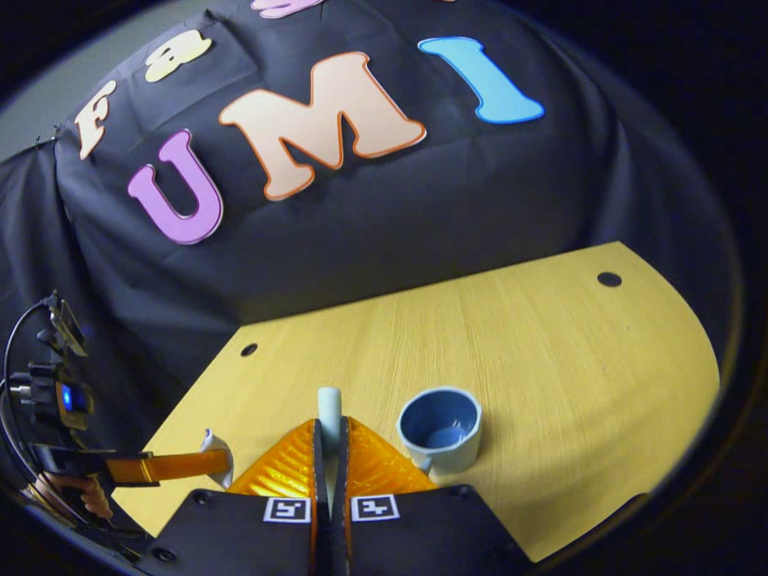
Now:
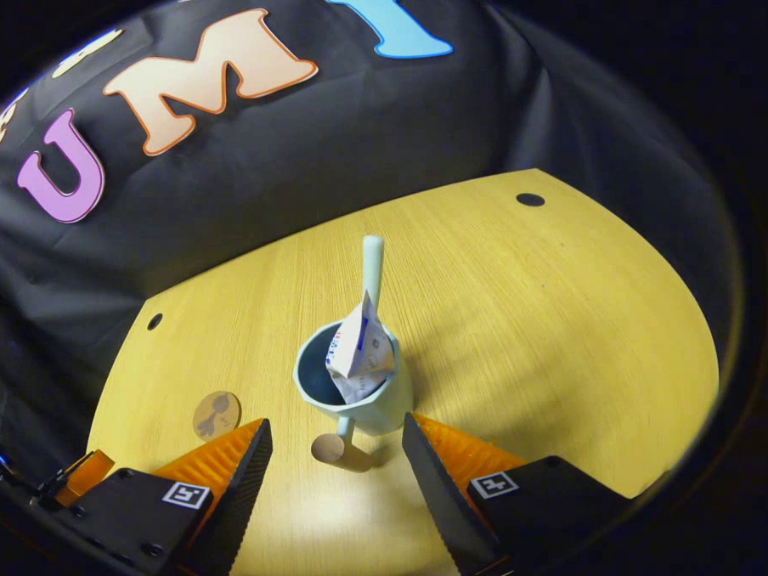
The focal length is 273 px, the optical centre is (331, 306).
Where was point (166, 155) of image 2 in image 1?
[285, 202]
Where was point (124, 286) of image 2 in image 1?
[222, 310]
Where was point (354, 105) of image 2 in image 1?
[460, 176]
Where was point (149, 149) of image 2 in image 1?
[269, 193]
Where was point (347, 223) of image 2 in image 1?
[443, 290]
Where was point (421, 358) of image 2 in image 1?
[492, 423]
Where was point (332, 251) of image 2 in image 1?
[429, 315]
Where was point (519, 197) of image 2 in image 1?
[600, 276]
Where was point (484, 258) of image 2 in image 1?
[559, 338]
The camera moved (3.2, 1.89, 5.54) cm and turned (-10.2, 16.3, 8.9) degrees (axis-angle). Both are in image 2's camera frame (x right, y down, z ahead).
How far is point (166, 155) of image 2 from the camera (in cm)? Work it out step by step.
In image 1: (285, 202)
Lens distortion: too large to triangulate
Depth by eye ≈ 38.4 cm
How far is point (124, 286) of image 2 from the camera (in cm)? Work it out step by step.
In image 1: (222, 310)
Lens distortion: too large to triangulate
Depth by eye ≈ 58.5 cm
